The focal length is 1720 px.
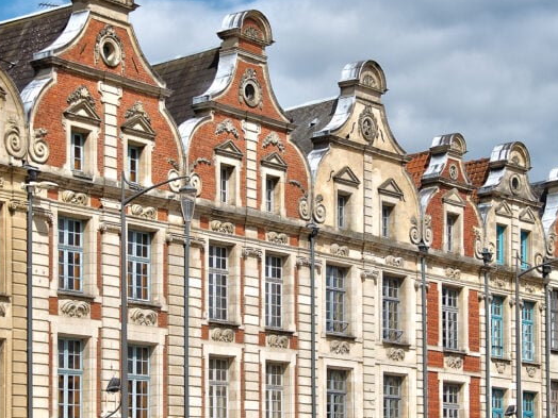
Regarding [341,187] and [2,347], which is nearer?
[2,347]

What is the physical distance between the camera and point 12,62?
41.0 metres

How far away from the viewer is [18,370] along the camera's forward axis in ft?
123

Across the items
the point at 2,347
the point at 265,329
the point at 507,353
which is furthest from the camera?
the point at 507,353

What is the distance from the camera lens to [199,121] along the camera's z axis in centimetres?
4288

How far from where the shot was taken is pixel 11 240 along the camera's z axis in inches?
1473

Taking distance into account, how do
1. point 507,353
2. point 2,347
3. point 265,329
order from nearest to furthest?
1. point 2,347
2. point 265,329
3. point 507,353

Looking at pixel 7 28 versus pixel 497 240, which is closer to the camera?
pixel 7 28

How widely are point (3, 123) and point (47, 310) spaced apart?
168 inches

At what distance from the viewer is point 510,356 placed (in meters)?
53.2

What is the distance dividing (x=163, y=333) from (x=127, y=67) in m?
6.43

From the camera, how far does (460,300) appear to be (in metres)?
51.6

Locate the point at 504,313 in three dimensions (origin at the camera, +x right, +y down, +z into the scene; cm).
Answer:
(702, 325, 5352)

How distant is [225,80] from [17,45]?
5.54 meters

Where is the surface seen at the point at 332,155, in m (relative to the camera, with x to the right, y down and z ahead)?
(1.48, -1.46, 47.26)

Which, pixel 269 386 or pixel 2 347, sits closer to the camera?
pixel 2 347

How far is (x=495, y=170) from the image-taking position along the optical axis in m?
54.3

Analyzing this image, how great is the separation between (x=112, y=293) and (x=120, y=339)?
12.0 feet

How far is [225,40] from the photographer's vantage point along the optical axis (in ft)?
146

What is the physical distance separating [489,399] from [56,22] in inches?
698

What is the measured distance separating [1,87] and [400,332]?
16.3 m

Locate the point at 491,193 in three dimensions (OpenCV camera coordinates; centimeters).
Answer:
(661, -50, 5347)

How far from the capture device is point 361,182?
48069mm
